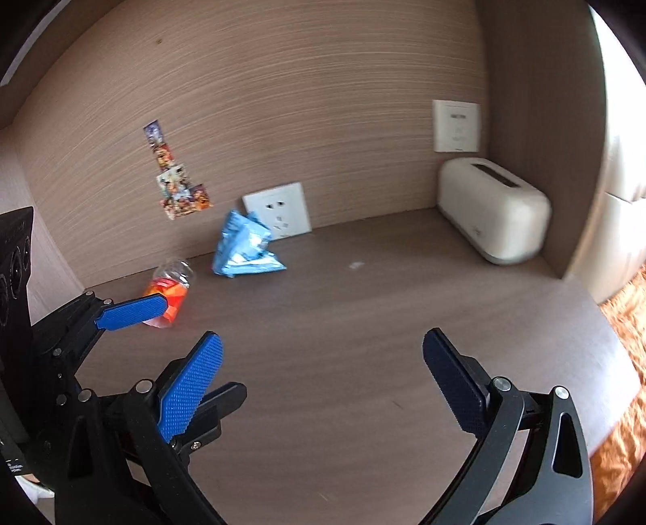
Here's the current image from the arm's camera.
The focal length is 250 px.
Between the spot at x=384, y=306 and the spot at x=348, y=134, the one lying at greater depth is the spot at x=348, y=134.
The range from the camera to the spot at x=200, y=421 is 8 cm.
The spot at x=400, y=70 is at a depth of 25 cm.
